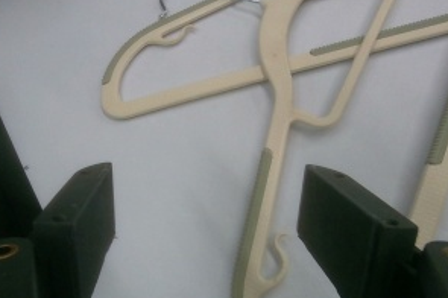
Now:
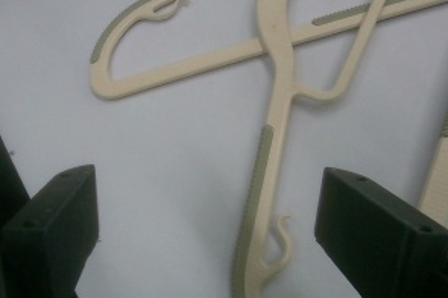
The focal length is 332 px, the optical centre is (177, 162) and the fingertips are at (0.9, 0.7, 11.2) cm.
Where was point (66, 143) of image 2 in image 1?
[77, 159]
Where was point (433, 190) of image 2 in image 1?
[419, 214]
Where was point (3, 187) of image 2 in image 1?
[15, 201]
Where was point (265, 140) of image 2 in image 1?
[264, 163]
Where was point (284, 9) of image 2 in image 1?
[285, 40]
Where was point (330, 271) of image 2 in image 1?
[321, 285]
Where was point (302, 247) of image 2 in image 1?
[297, 263]
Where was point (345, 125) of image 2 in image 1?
[339, 150]
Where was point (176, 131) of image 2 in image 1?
[182, 151]
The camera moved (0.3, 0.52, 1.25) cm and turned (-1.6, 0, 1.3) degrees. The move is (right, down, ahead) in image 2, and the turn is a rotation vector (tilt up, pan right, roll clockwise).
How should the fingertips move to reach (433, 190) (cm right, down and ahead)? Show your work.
Match in image 1: (419, 214)
Lens distortion: small
Corrected for the turn = (419, 214) rotated by (1.6, 0, -1.3) degrees = (419, 199)
Parallax in x = 419 - 433 = -14 px
Pixels from centre = 419 - 177 = 242 px
Depth = (focal length * move right - pixels from centre * move ahead) / parallax = (332 * 0.3 - 242 * 1.25) / (-14) = (99.6 - 302.5) / (-14) = -202.9 / (-14) = 14.5 cm
Right of the camera ~ 11.4 cm
Down from the camera ~ 1.2 cm
From the fingertips = (right, down, depth) - fingertips = (11.4, 1.2, 14.5) - (0.9, 0.7, 11.2) = (10.5, 0.5, 3.3) cm
If I closed now, would that point be between the fingertips? no
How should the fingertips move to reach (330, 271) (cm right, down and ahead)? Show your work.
Match in image 1: (321, 285)
Lens distortion: small
Corrected for the turn = (321, 285) rotated by (1.6, 0, -1.3) degrees = (322, 271)
Parallax in x = 322 - 330 = -8 px, too small to triangulate
Depth ~ 14.3 cm
Right of the camera = (x - centre x) * depth / focal length = (330 - 177) * 14.3 / 332 = 6.6 cm
Down from the camera = (y - centre y) * depth / focal length = (271 - 162) * 14.3 / 332 = 4.7 cm
From the fingertips = (right, down, depth) - fingertips = (6.6, 4.7, 14.3) - (0.9, 0.7, 11.2) = (5.7, 4.0, 3.1) cm
If I closed now, would that point be between the fingertips? no
